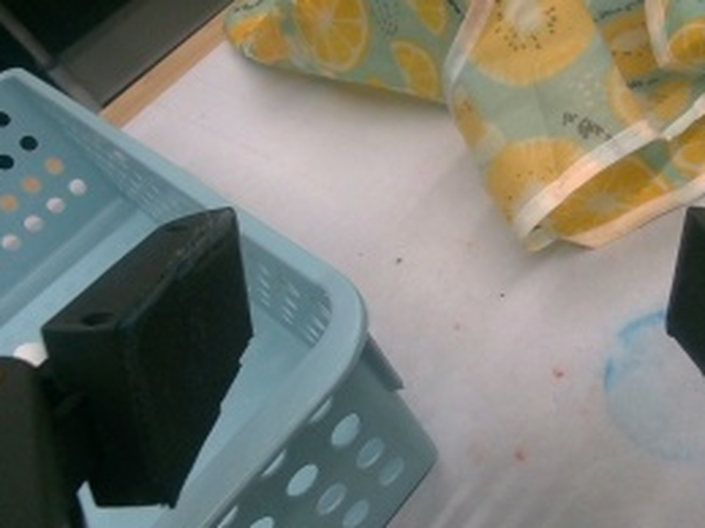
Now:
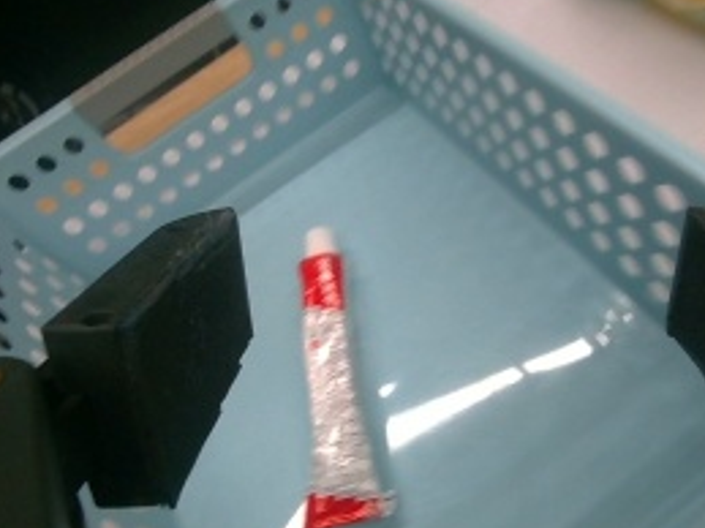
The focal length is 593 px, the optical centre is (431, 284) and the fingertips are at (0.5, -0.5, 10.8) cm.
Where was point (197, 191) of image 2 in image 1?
out of view
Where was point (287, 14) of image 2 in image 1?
out of view
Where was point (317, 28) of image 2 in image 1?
[24, 155]
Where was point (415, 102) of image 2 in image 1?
[139, 205]
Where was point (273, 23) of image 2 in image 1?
out of view
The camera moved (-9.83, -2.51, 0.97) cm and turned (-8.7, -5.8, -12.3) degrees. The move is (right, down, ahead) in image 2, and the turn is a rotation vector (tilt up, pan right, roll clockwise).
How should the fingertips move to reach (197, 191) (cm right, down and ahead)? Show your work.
In image 1: out of view, so can't triangulate
Depth by eye: about 31.3 cm
Right of the camera = (x - centre x) * depth / focal length = (197 - 431) * 31.3 / 593 = -12.4 cm
Down from the camera = (y - centre y) * depth / focal length = (191 - 284) * 31.3 / 593 = -4.9 cm
From the fingertips = (right, down, depth) - fingertips = (-12.4, -4.9, 31.3) - (0.5, -0.5, 10.8) = (-12.9, -4.4, 20.5) cm
Between the fingers? no
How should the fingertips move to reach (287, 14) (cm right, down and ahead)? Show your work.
In image 1: out of view, so can't triangulate
Depth by eye: about 28.4 cm
Right of the camera = (x - centre x) * depth / focal length = (287 - 431) * 28.4 / 593 = -6.9 cm
Down from the camera = (y - centre y) * depth / focal length = (14 - 284) * 28.4 / 593 = -12.9 cm
From the fingertips = (right, down, depth) - fingertips = (-6.9, -12.9, 28.4) - (0.5, -0.5, 10.8) = (-7.4, -12.4, 17.6) cm
Between the fingers? no
